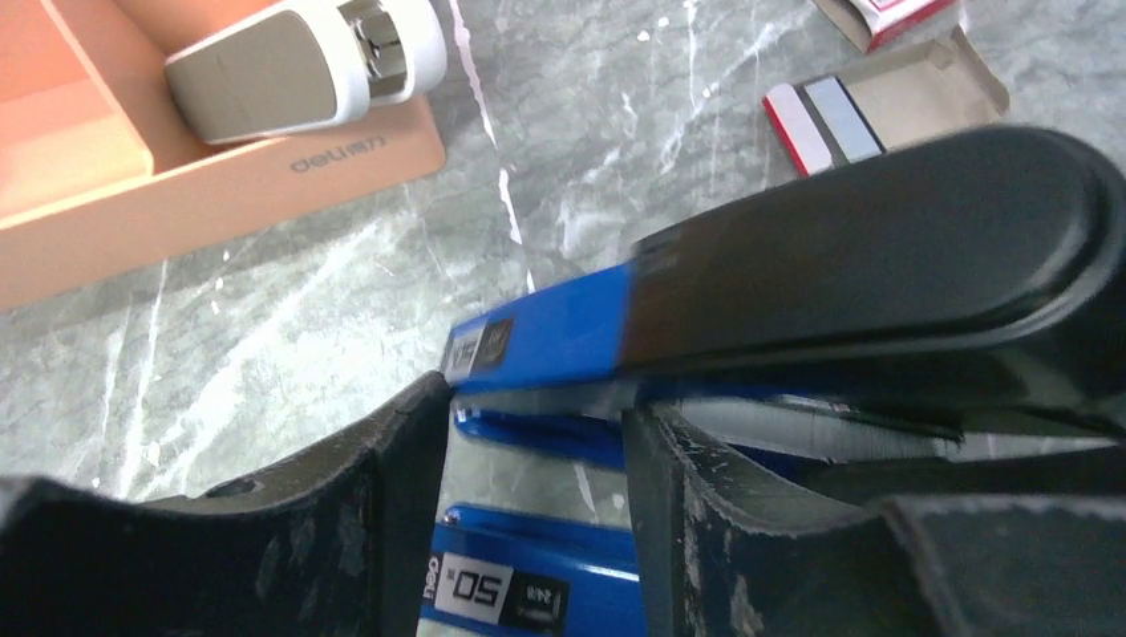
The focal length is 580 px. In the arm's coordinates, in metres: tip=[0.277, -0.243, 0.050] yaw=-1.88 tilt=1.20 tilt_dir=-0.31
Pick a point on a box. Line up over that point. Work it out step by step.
Box: pixel (920, 92)
Spot straight below the gripper: (538, 389)
Gap right in the image ≈ 0.141 m
Gap up in the image ≈ 0.123 m
Image right, in the arm's axes = (cos(yaw), sin(yaw)) = (cos(-1.88), sin(-1.88)) = (-0.304, -0.953)
Image up, in the arm's axes = (-sin(yaw), cos(yaw)) = (0.953, -0.304)
Move = gap right · image right + gap up · image up = 0.141 · (-0.304, -0.953) + 0.123 · (0.953, -0.304) = (0.074, -0.172) m
Goal = tip + move = (0.277, -0.243) + (0.074, -0.172) = (0.351, -0.415) m
Distance to move = √(0.074² + (-0.172)²) = 0.187 m
Lined up already (within 0.02 m)? 0.187 ≥ 0.02, so no
